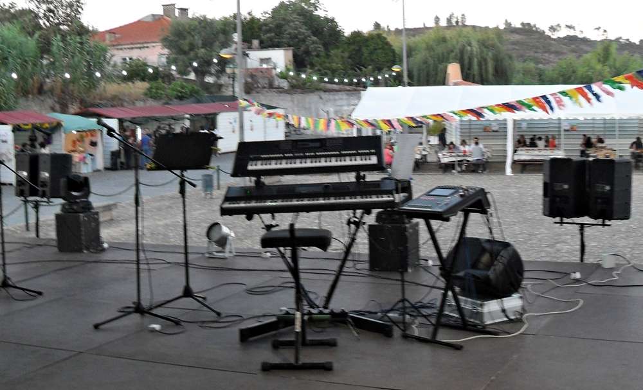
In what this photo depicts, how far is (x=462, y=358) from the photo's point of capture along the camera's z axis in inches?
183

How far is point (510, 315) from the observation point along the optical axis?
545 centimetres

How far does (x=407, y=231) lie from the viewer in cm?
746

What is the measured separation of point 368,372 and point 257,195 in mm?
1325

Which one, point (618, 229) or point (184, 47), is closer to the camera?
point (618, 229)

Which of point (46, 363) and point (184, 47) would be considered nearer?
point (46, 363)

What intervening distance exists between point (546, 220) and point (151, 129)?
74.9 feet

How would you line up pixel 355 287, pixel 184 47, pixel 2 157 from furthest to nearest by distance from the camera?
pixel 184 47
pixel 2 157
pixel 355 287

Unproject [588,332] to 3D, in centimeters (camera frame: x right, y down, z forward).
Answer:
(183, 94, 515)

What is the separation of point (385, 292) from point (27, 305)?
3076 mm

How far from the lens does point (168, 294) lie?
6.72 metres

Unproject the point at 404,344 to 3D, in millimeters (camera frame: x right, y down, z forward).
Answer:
(549, 991, 4992)

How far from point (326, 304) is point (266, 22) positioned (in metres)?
70.1

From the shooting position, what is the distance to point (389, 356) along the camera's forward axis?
4.75 metres

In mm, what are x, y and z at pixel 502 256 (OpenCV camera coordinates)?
(1320, 446, 5484)

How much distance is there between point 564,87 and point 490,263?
1843 cm

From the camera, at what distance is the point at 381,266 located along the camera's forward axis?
7441 mm

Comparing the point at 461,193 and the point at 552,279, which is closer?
the point at 461,193

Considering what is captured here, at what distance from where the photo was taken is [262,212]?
15.7 feet

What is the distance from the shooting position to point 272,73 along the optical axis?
5053 centimetres

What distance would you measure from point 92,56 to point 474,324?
30632 mm

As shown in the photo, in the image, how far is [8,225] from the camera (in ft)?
41.7

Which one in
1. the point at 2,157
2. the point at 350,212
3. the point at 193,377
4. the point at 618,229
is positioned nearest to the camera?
the point at 193,377
